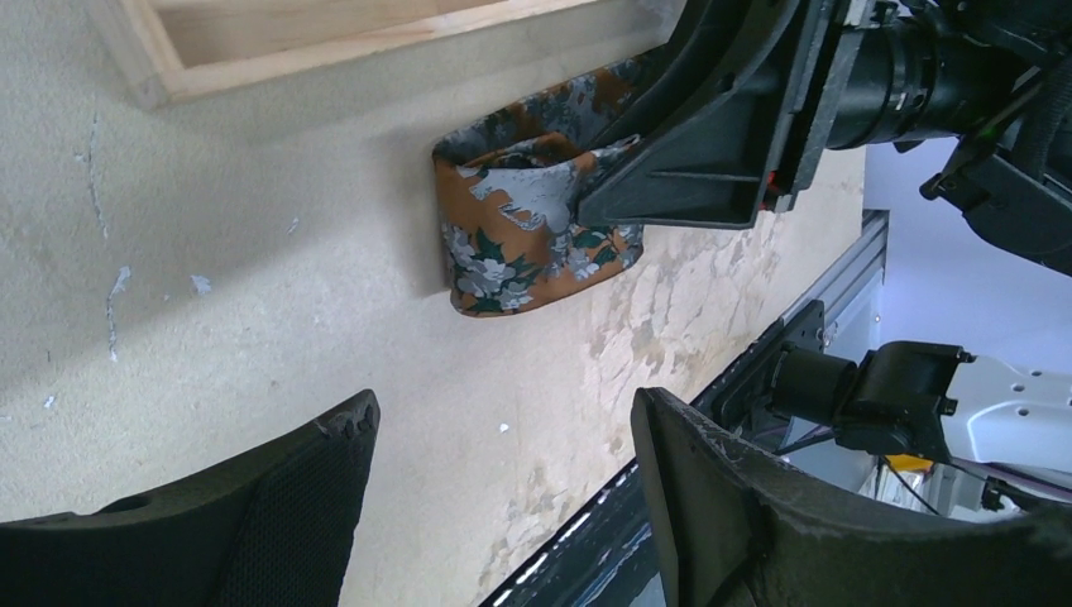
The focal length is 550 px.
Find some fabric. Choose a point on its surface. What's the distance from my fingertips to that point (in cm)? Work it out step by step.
Where the fingertips would meet: at (515, 400), depth ≈ 14.8 cm
Fabric: at (541, 154), depth ≈ 23.3 cm
Ahead = object depth − fingertip depth = 23.3 − 14.8 = 8.5 cm
Right of the fingertips ≈ 0.7 cm
Down from the fingertips ≈ -9.1 cm
Total distance = √(ahead² + right² + down²) = √(8.5² + 0.7² + (-9.1)²) = 12.5 cm
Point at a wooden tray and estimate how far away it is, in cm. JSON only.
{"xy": [195, 47], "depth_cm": 16.6}
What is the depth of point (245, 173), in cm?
18.6
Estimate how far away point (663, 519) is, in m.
0.13
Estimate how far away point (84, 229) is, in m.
0.16
